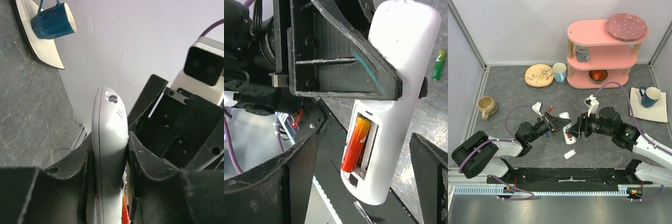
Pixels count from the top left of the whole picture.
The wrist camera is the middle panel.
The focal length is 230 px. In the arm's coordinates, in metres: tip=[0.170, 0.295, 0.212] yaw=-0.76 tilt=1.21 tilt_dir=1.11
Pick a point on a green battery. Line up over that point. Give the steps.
Green battery: at (438, 64)
Going straight down, the gripper lands at: (370, 139)
Error right in the image ≈ -0.008 m (as if seen from straight overhead; perspective puts the point's pixel right of the landing spot)
Error up in the image ≈ 0.119 m
Image right, in the arm's axes = (cos(yaw), sin(yaw)) = (cos(-0.76), sin(-0.76)) = (0.725, -0.689)
Image up, in the arm's axes = (-sin(yaw), cos(yaw)) = (0.689, 0.725)
Move = error right × image right + error up × image up = -0.008 × (0.725, -0.689) + 0.119 × (0.689, 0.725) = (0.076, 0.092) m
New position = tip + move = (0.170, 0.295) + (0.076, 0.092) = (0.246, 0.387) m
Distance to move = √(0.076² + 0.092²) = 0.119 m
Already lined up (within 0.02 m)? 0.119 ≥ 0.02, so no
